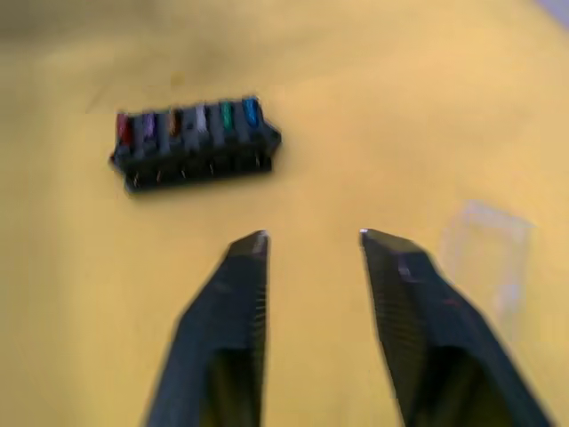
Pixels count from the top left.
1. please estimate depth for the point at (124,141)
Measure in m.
0.198 m.
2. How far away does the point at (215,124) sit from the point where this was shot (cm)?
20.8 cm, roughly.
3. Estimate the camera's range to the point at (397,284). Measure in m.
Close to 0.073 m.
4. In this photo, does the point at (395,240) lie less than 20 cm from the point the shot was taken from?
yes
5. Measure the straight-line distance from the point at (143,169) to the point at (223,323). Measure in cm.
Estimated: 16.5 cm.
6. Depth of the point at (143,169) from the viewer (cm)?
20.4 cm, roughly.
